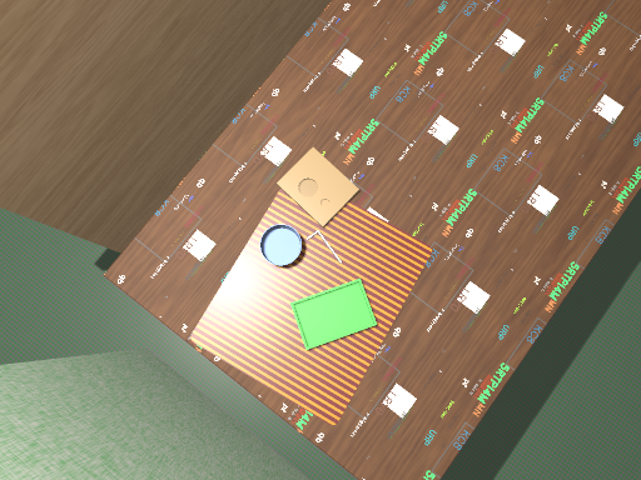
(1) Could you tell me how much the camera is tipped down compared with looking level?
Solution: Approx. 81°.
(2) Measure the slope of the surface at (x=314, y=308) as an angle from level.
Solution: Approx. 0°.
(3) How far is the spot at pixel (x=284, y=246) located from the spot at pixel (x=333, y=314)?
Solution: Approx. 6.2in.
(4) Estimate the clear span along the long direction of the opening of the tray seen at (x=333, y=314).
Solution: Approx. 5.1in.
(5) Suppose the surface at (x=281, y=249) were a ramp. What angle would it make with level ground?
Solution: Approx. 0°.
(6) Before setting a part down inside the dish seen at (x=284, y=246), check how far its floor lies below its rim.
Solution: Approx. 0.9in.
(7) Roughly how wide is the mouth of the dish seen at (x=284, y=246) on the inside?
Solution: Approx. 3.0in.
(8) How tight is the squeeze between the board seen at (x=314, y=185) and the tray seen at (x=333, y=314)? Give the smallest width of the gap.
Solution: Approx. 4.6in.
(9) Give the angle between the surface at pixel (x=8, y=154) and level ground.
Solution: Approx. 90°.
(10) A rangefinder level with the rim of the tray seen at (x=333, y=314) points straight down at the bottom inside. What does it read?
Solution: Approx. 0.4in.
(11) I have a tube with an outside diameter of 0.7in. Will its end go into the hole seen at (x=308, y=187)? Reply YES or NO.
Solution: YES.
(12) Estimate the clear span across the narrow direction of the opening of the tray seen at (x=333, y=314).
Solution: Approx. 3.2in.
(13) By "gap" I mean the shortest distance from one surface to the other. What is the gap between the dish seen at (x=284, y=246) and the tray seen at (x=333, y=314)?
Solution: Approx. 2.7in.
